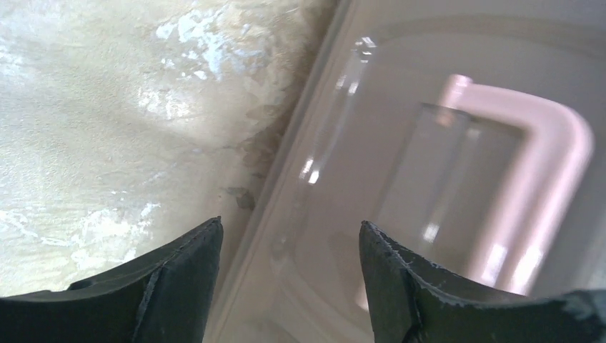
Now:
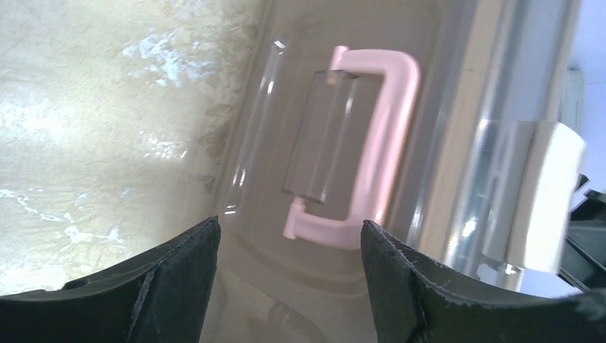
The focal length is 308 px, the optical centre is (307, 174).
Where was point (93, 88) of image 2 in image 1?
[116, 78]
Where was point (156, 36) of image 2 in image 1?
[200, 13]
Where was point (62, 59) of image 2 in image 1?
[76, 36]
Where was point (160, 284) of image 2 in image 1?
on the gripper
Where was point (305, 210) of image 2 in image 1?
hidden
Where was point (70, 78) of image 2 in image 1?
[86, 63]
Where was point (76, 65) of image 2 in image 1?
[95, 46]
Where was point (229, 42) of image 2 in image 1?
[283, 27]
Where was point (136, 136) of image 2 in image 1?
[164, 142]
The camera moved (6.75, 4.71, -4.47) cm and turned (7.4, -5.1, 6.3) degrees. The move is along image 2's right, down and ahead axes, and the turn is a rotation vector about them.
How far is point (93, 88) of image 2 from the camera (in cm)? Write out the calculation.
Match in image 1: (116, 78)
Lens distortion: small
With the camera's turn undone = (116, 78) rotated by (-7.4, 5.1, -6.3) degrees = (150, 142)
Parallax in x = 150 - 93 = 57 px
Pixels from centre = 150 - 307 = -157 px
Depth = (focal length * move right - pixels from centre * move ahead) / parallax = (308 * 6.75 - (-157) * (-4.47)) / 57 = (2079 - 701.79) / 57 = 1377.21 / 57 = 24.2 cm
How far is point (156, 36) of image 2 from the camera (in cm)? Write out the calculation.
Match in image 1: (200, 13)
Lens distortion: small
With the camera's turn undone = (200, 13) rotated by (-7.4, 5.1, -6.3) degrees = (221, 74)
Parallax in x = 221 - 156 = 65 px
Pixels from centre = 221 - 307 = -86 px
Depth = (focal length * move right - pixels from centre * move ahead) / parallax = (308 * 6.75 - (-86) * (-4.47)) / 65 = (2079 - 384.42) / 65 = 1694.58 / 65 = 26.1 cm
